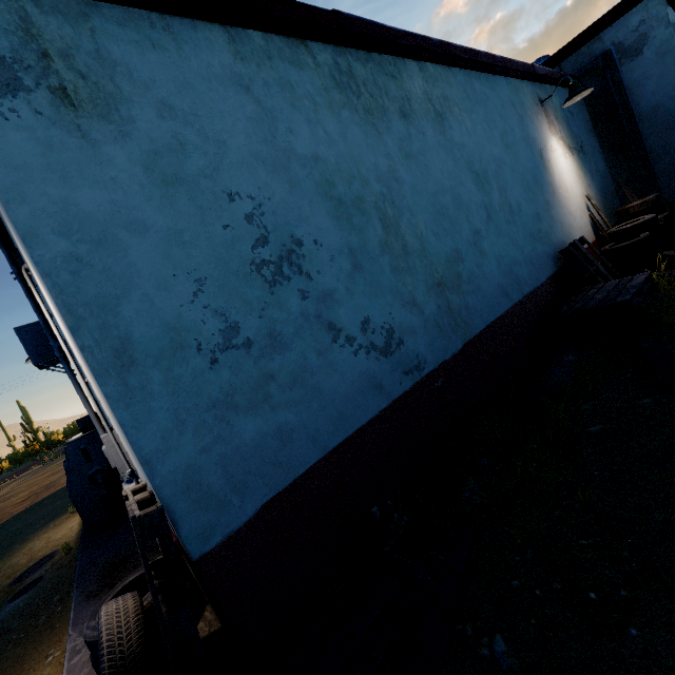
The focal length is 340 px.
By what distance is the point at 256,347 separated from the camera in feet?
7.25

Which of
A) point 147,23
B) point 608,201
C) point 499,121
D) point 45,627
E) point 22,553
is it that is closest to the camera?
point 147,23

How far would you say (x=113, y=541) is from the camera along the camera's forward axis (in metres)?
4.80

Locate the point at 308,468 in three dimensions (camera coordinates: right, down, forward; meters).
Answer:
(-0.19, 0.88, 2.27)

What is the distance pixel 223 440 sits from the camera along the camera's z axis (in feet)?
6.52

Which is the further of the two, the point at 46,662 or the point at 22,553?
the point at 22,553

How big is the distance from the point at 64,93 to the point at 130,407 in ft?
5.74

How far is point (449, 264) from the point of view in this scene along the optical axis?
11.9 ft

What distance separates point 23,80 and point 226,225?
3.84ft

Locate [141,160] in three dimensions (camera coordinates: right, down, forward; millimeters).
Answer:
(-1165, -1052, 2010)

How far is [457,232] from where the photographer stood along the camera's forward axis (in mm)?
3836

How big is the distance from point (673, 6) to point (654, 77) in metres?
2.45

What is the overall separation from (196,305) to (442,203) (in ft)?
9.74

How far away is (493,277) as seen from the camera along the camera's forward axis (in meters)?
4.11

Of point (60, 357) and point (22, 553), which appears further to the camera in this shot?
point (22, 553)

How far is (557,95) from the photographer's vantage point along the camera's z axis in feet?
22.7

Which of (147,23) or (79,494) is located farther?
(79,494)

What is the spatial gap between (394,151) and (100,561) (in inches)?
239

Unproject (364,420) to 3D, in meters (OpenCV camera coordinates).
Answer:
(0.21, 0.64, 2.61)

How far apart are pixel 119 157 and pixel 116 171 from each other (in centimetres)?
9

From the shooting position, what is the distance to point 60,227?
1.72 m

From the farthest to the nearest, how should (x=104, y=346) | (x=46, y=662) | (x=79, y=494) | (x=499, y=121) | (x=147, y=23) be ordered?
1. (x=79, y=494)
2. (x=499, y=121)
3. (x=46, y=662)
4. (x=147, y=23)
5. (x=104, y=346)

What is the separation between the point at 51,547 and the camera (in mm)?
6121
